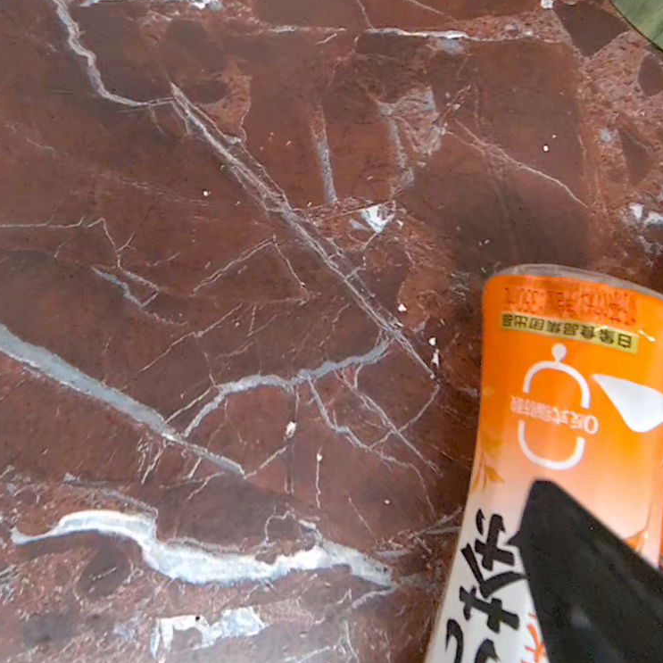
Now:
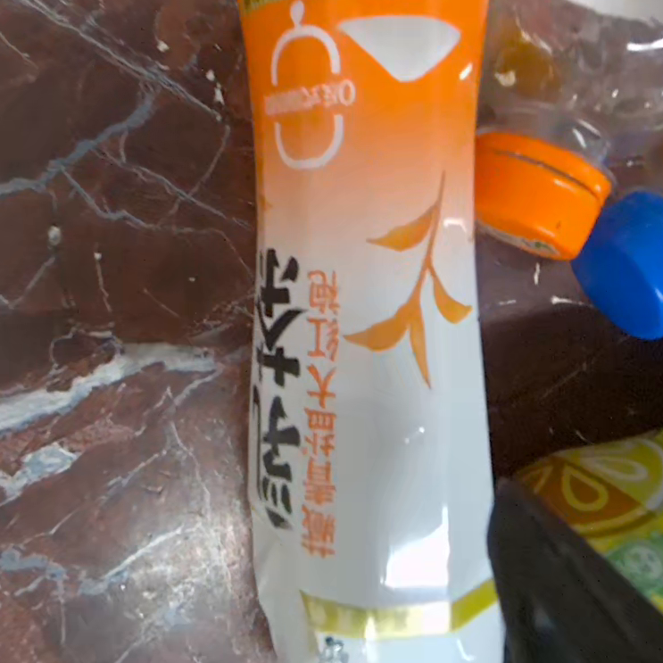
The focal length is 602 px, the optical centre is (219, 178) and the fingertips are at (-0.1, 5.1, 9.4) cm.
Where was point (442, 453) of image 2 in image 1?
out of view
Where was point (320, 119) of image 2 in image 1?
[565, 434]
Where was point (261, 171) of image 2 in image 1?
[492, 447]
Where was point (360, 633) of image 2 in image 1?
out of view
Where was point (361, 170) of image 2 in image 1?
[591, 483]
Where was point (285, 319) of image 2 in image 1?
[506, 577]
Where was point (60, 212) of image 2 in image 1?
[299, 412]
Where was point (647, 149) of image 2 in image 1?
out of view
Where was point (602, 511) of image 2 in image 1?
out of view
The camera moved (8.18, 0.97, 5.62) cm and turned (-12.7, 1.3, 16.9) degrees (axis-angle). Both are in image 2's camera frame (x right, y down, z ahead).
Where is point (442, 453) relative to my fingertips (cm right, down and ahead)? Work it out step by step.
Same point in image 1: out of view, so can't triangulate
Depth by eye ≈ 11.5 cm
Right of the camera ≈ 4.3 cm
Down from the camera ≈ 4.9 cm
From the fingertips = (right, down, depth) − fingertips = (4.3, 4.9, 11.5) − (-0.1, 5.1, 9.4) = (4.4, -0.2, 2.1) cm
If I closed now, would that point be between the fingertips? no
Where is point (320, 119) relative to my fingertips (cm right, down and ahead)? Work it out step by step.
Same point in image 1: (565, 434)
Lens distortion: small
Without the rotation = (565, 434) rotated by (12.7, -1.3, -16.9) degrees = (568, 187)
Disparity in x = 568 − 320 = 248 px
Pixels from centre = 568 − 219 = 349 px
Depth = (focal length × move right − pixels from centre × move ahead) / disparity = (602 × 8.18 − 349 × 5.62) / 248 = (4924.36 − 1961.38) / 248 = 2962.98 / 248 = 11.9 cm
Right of the camera = (x − centre x) × depth / focal length = (320 − 219) × 11.9 / 602 = 2.0 cm
Down from the camera = (y − centre y) × depth / focal length = (119 − 178) × 11.9 / 602 = -1.2 cm
From the fingertips = (right, down, depth) − fingertips = (2.0, -1.2, 11.9) − (-0.1, 5.1, 9.4) = (2.1, -6.3, 2.5) cm
If I closed now, would that point be between the fingertips? no
